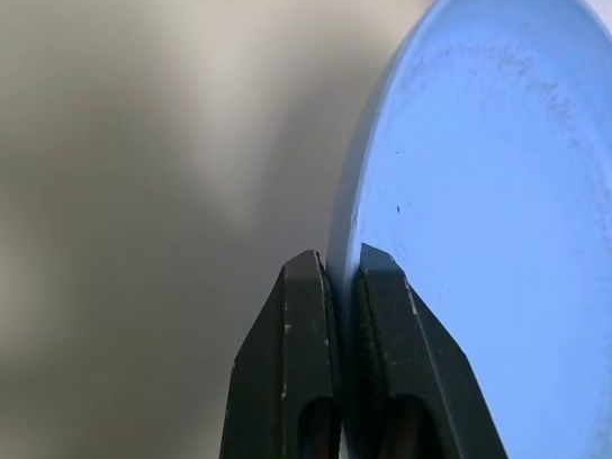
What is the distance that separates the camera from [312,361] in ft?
0.21

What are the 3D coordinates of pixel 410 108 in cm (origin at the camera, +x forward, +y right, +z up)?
(12.7, 2.9, 3.4)

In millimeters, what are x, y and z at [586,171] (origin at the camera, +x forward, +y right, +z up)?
(192, 118, 24)

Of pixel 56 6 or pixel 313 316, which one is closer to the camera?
pixel 313 316

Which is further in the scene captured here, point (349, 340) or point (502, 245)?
point (502, 245)

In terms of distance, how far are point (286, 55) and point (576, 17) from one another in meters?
0.10

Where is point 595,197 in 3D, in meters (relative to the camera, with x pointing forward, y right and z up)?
(0.196, 0.124, 0.014)

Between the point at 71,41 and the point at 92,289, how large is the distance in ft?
0.21

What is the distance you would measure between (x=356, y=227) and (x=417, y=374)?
0.03 meters

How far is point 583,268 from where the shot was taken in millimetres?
192

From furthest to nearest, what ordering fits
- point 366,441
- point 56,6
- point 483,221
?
1. point 483,221
2. point 56,6
3. point 366,441

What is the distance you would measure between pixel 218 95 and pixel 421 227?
0.08 m

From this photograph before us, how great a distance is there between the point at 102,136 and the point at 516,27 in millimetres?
133

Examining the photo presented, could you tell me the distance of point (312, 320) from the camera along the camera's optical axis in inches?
2.73

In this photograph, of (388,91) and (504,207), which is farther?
(504,207)

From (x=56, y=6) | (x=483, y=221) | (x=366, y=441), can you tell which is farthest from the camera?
(x=483, y=221)

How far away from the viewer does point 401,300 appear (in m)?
0.07

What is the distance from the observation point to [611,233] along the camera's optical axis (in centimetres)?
20.2

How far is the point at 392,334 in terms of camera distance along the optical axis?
0.220 feet

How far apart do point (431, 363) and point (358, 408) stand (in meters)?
0.01

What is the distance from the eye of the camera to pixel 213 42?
0.16m

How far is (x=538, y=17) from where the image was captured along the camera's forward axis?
150 millimetres

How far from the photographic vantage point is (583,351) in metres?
0.18
